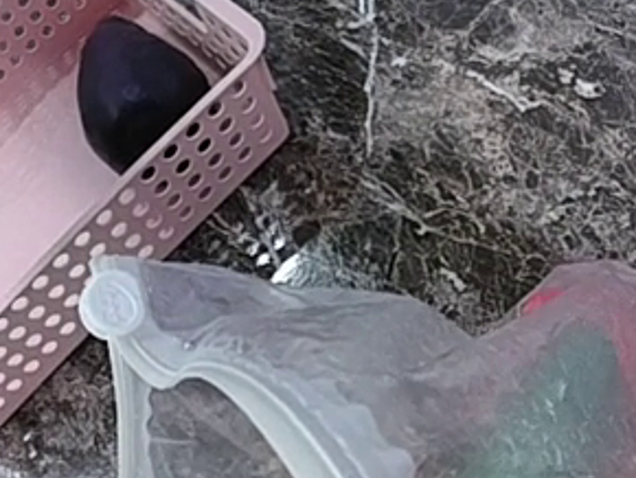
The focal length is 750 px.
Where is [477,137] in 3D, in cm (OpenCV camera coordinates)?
(8.5, -5.4, 39.3)

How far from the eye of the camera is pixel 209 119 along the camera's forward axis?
357mm

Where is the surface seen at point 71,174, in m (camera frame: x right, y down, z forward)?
(-0.154, -0.038, 0.450)

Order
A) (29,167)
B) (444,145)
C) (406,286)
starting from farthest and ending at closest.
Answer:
(29,167), (444,145), (406,286)

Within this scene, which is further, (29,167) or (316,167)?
(29,167)

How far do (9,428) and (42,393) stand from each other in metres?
0.03

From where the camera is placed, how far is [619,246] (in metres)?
0.35

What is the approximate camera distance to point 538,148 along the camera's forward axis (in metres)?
0.38

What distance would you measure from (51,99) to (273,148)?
17.5 centimetres

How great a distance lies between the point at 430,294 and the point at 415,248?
0.03m

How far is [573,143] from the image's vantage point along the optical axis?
378mm

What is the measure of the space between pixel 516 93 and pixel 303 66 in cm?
12.8

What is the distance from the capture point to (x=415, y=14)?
0.43 metres

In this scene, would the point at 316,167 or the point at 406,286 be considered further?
the point at 316,167

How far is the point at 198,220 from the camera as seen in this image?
40.6 centimetres

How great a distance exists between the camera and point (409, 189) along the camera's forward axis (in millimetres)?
392

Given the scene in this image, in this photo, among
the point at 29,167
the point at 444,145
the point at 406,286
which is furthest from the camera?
the point at 29,167

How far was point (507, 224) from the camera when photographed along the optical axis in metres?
0.37

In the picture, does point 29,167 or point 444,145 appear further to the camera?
point 29,167

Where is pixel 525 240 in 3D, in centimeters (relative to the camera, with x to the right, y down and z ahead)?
(10.3, 0.1, 36.5)

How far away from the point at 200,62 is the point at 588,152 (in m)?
0.24

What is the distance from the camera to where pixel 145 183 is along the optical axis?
35.1 centimetres

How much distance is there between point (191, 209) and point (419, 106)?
0.14 metres
